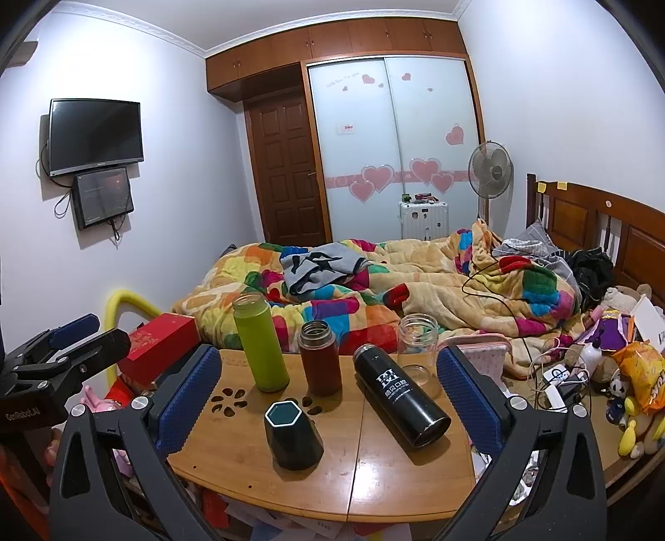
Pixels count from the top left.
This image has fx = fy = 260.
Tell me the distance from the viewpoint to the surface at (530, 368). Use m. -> 0.527 metres
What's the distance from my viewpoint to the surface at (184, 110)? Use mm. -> 1636 millimetres
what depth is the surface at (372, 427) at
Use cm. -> 33.7 centimetres
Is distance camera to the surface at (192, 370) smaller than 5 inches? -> yes
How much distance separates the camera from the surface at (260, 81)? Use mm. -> 2011 millimetres
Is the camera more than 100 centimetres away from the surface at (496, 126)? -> yes
